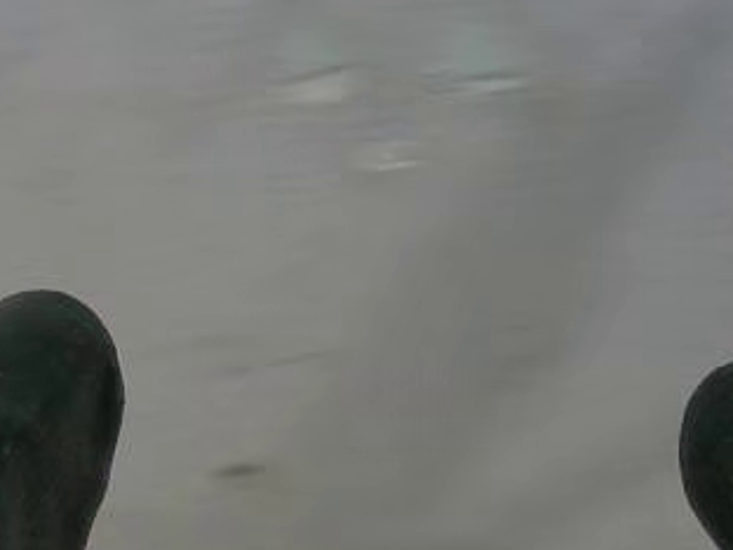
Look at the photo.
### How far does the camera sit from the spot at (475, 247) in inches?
10.1

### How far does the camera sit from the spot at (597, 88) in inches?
9.0

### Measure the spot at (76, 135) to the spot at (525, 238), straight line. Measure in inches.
4.7

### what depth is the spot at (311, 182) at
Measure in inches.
9.8

